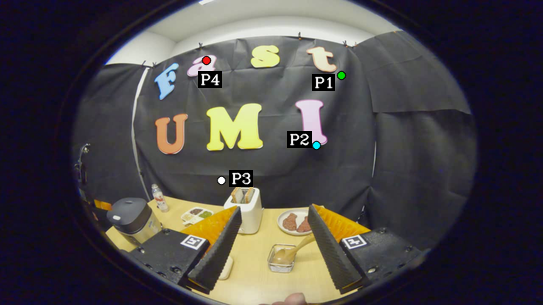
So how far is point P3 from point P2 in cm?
around 64.6 centimeters

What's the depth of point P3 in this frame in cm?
around 81.7 centimeters

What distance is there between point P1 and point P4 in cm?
around 101.3 centimeters

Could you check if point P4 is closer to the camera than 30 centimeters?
no

